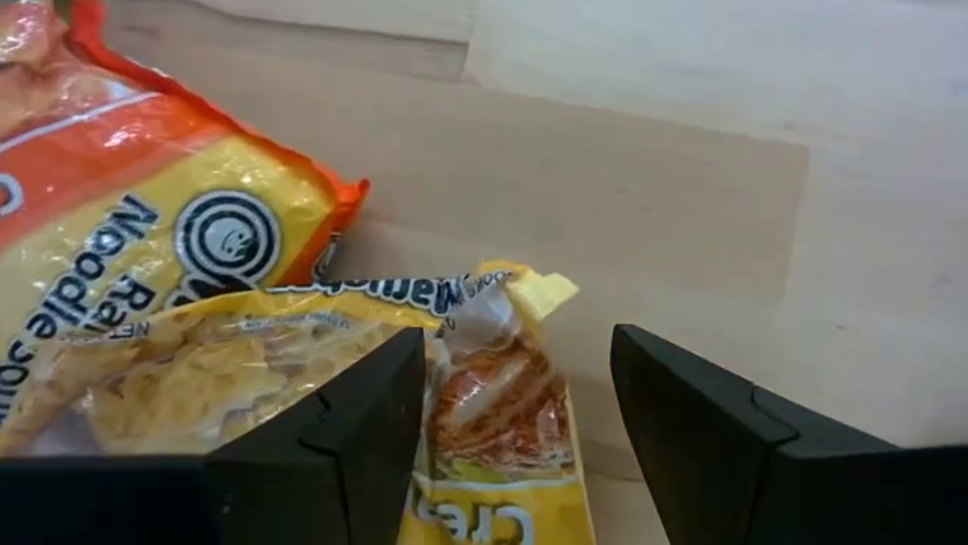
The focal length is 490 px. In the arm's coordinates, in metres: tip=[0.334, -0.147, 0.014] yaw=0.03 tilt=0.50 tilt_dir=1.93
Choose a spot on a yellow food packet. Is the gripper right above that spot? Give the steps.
Yellow food packet: at (173, 383)
Spot straight below the gripper: (529, 352)
Error right in the picture ~ -0.079 m
Error up in the picture ~ -0.008 m
Picture right, in the arm's axes = (cos(yaw), sin(yaw)) = (cos(0.03), sin(0.03)) = (1.000, 0.030)
Picture up, in the arm's axes = (-sin(yaw), cos(yaw)) = (-0.030, 1.000)
Move = error right * picture right + error up * picture up = -0.079 * (1.000, 0.030) + (-0.008) * (-0.030, 1.000) = (-0.079, -0.010) m
New position = tip + move = (0.334, -0.147) + (-0.079, -0.010) = (0.255, -0.157) m
Distance to move = sqrt((-0.079)**2 + (-0.010)**2) = 0.080 m
Lined up (within 0.02 m)? 0.080 >= 0.02, so no
